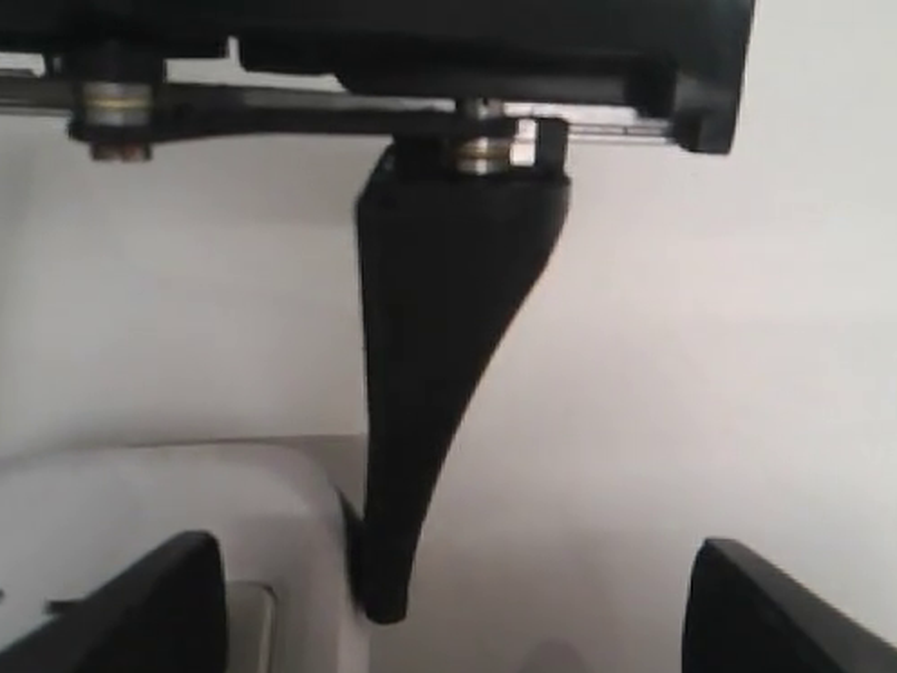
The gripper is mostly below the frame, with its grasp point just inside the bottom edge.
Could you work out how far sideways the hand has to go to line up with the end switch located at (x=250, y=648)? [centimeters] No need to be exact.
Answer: left by 3
